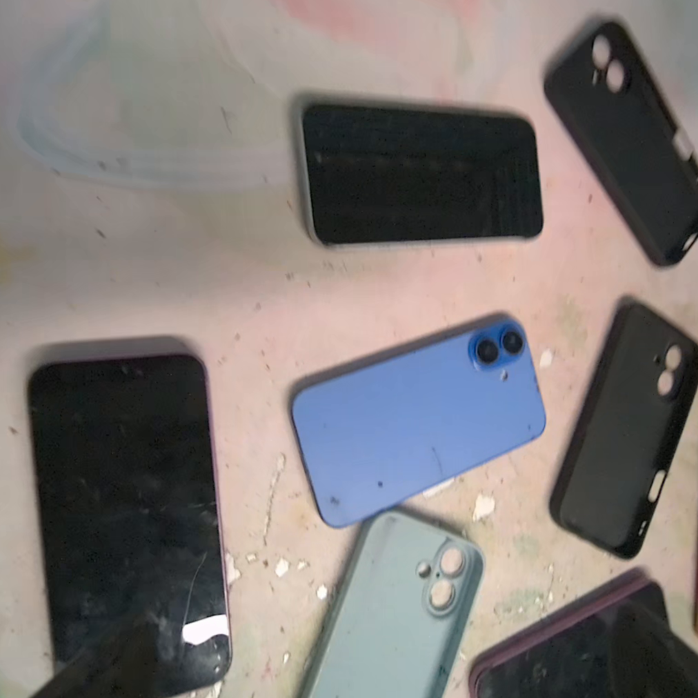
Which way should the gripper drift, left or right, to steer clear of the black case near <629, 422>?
Left
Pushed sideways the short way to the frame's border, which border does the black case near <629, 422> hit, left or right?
Right
